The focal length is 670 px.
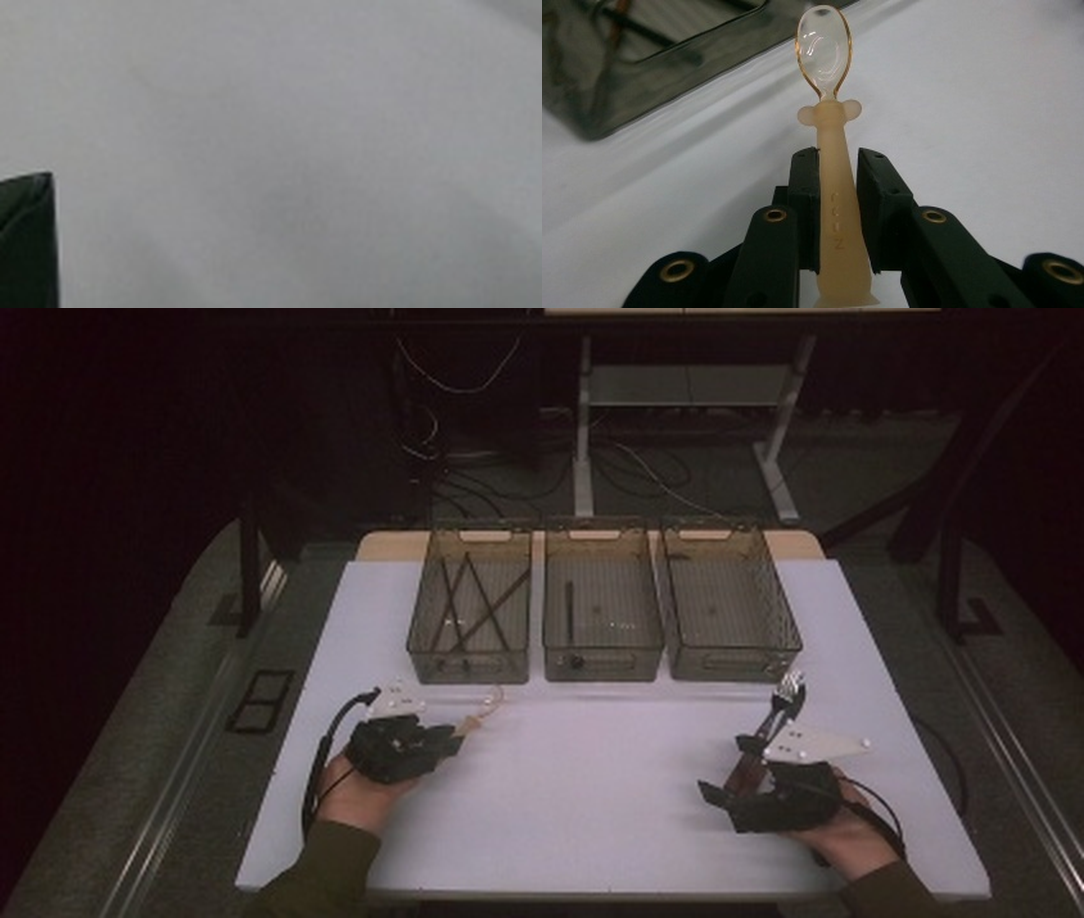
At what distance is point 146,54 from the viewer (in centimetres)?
17.7

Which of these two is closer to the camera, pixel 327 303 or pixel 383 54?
pixel 327 303

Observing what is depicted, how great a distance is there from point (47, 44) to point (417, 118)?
0.325 ft

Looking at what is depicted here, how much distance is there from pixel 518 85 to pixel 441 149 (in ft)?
0.100

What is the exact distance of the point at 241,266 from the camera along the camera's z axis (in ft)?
0.451

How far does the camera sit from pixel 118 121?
16.2cm

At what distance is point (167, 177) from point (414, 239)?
5.6 cm

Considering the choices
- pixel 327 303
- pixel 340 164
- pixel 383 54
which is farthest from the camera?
pixel 383 54

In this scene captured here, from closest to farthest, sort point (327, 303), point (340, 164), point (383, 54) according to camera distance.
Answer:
point (327, 303)
point (340, 164)
point (383, 54)

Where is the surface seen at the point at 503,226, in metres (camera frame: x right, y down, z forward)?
(0.049, 0.015, 0.144)

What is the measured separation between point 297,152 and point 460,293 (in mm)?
48

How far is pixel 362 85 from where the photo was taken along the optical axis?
0.169 m

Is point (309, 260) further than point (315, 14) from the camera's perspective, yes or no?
No

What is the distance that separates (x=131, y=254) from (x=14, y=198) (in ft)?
0.197

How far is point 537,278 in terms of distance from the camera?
13.6cm

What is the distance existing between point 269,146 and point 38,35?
0.245 feet

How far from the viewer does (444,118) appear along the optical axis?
0.532ft

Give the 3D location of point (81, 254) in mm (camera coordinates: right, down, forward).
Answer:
(-40, 21, 139)

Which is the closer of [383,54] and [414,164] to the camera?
[414,164]

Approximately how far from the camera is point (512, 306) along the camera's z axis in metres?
0.132

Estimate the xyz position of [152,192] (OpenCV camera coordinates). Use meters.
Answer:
(-0.027, 0.009, 0.149)

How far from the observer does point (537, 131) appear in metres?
0.160

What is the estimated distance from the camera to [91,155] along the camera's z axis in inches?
6.11
